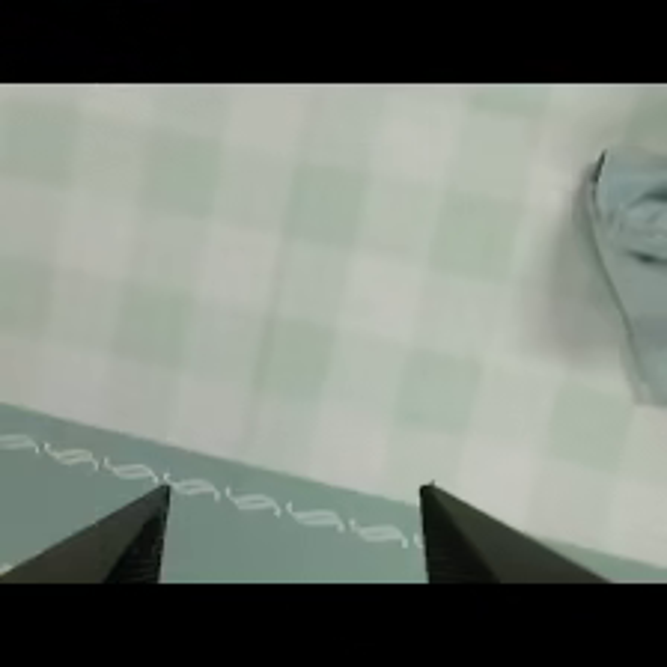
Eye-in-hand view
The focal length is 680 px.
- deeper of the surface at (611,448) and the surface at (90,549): The surface at (611,448).
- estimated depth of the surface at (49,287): 37.9 centimeters.
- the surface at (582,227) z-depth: 34.7 centimeters.
